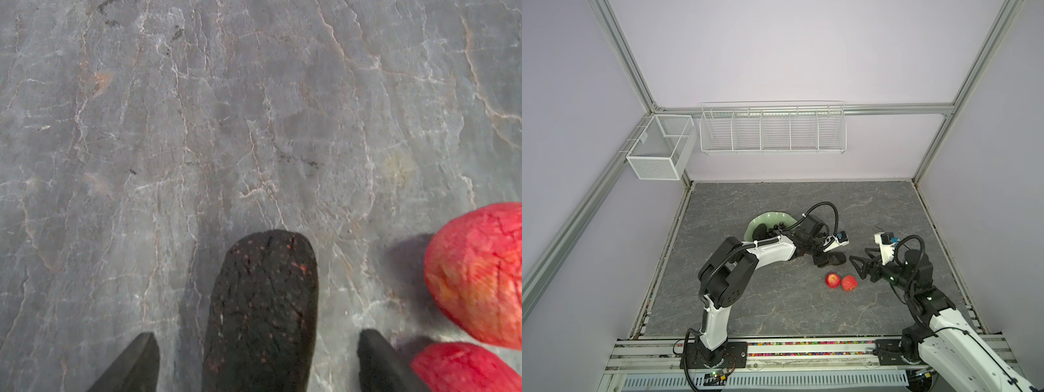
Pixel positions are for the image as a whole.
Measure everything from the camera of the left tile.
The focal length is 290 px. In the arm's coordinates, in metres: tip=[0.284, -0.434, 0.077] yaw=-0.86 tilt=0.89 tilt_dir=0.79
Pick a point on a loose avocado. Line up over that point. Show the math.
Loose avocado: at (263, 287)
Where the gripper would land: (252, 348)
Gap right in the image ≈ 0.005 m
Gap up in the image ≈ 0.020 m
Image right, in the arm's axes = (cos(yaw), sin(yaw)) = (cos(-0.86), sin(-0.86)) = (0.652, -0.758)
Image up, in the arm's axes = (-sin(yaw), cos(yaw)) = (0.758, 0.652)
Move = gap right × image right + gap up × image up = 0.005 × (0.652, -0.758) + 0.020 × (0.758, 0.652) = (0.018, 0.009) m
Goal = tip + move = (0.284, -0.434) + (0.018, 0.009) = (0.302, -0.425) m
Distance to move = √(0.018² + 0.009²) = 0.02012 m
Already lined up (within 0.02 m)? 0.02012 ≥ 0.02, so no
